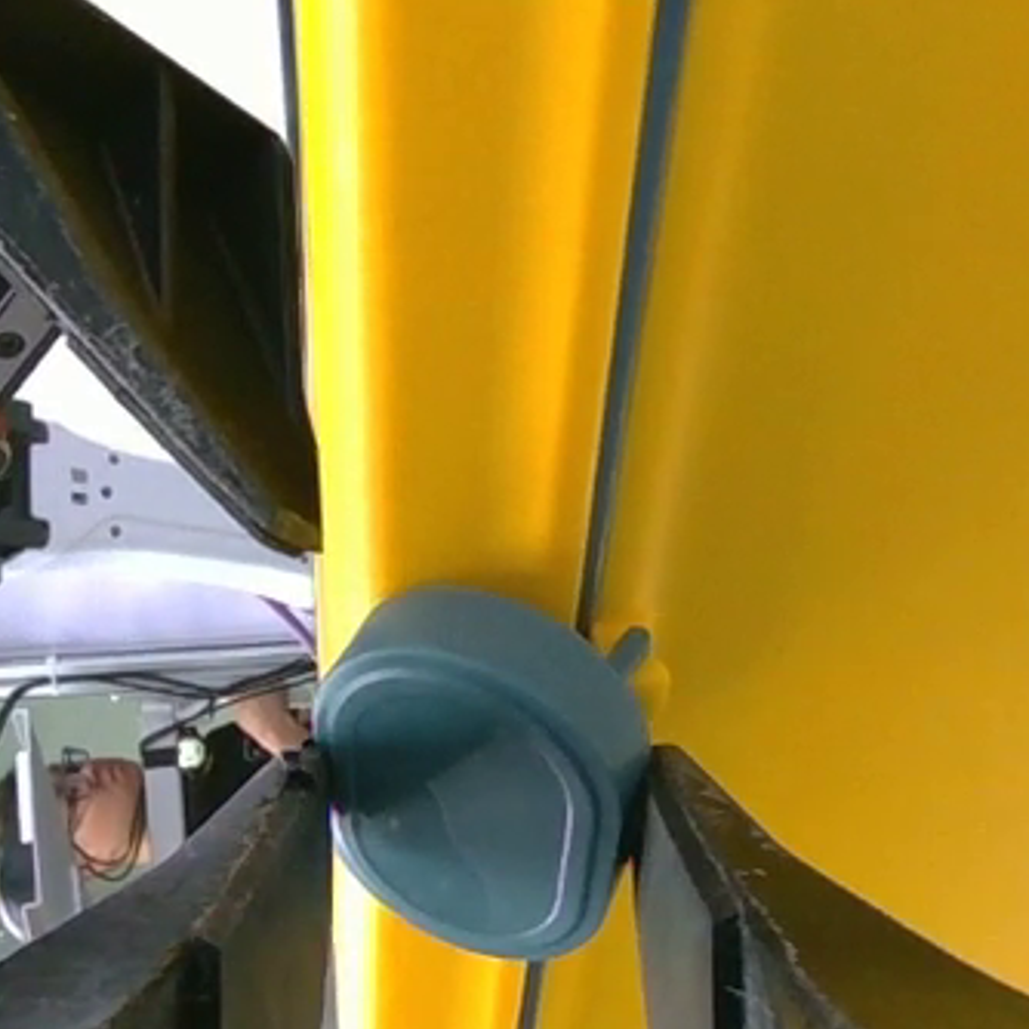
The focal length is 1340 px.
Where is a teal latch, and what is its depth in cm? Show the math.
Location: (482, 747)
Edge pixels: (429, 931), (516, 600)
Span in pixels = sqrt((516 - 429)^2 + (931 - 600)^2) = 342 px
Physical span: about 3.8 cm
Depth = focal length * physical span / span in pixels = 1340 * 3.8 / 342 = 14.9 cm
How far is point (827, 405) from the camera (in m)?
0.14
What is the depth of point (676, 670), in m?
0.15
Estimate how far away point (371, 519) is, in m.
0.14
